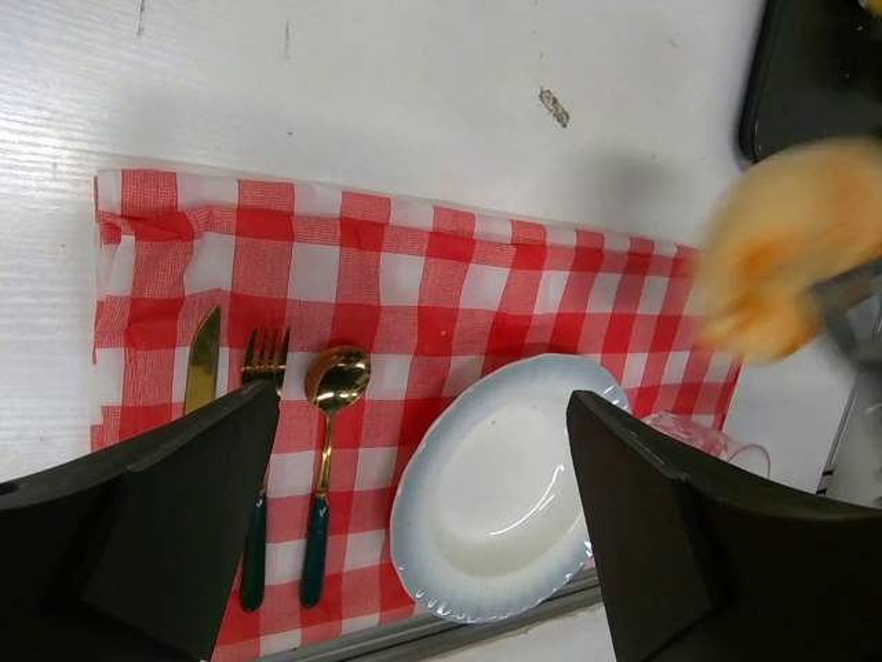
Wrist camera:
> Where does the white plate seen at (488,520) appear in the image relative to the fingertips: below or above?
below
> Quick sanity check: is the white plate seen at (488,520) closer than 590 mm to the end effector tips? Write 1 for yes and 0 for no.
1
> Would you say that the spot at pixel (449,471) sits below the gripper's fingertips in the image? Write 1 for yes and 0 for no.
1
